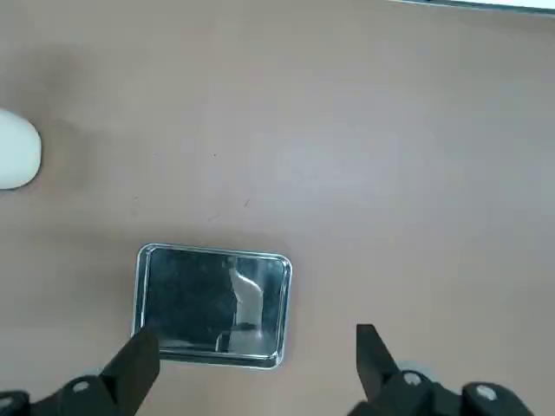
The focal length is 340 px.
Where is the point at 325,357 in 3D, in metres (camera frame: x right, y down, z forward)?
(0.085, 0.268, 0.604)

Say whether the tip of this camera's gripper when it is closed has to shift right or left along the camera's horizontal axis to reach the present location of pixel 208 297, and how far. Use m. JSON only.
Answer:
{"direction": "left", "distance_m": 0.113}

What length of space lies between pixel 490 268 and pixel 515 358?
0.18m

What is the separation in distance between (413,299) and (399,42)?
46.1 cm

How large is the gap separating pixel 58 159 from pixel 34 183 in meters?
0.06

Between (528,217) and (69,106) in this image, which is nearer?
(69,106)

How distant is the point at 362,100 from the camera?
1.939 ft

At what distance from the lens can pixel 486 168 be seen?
0.60 meters

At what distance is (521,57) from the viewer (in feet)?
1.96

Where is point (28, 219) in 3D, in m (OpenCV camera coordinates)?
(-0.431, 0.018, 0.573)

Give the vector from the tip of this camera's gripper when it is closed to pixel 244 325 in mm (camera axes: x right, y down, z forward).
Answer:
(-51, 149, 433)

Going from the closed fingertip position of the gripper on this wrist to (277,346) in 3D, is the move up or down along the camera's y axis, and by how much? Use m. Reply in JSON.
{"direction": "down", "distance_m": 0.188}

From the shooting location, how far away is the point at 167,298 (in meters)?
0.58

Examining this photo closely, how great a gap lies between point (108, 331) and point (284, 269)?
325 millimetres

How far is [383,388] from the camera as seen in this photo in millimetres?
95

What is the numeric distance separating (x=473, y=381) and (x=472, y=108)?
500 millimetres

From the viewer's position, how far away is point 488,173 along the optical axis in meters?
0.60

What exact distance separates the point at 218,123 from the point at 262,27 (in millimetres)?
184

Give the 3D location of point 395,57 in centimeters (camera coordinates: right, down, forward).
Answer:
(20.6, -26.9, 59.0)

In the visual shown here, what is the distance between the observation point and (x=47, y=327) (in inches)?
22.75

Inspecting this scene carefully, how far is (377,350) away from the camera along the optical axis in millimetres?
114

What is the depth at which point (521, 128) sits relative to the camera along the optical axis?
1.977 feet

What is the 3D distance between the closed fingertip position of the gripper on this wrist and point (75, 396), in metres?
0.08
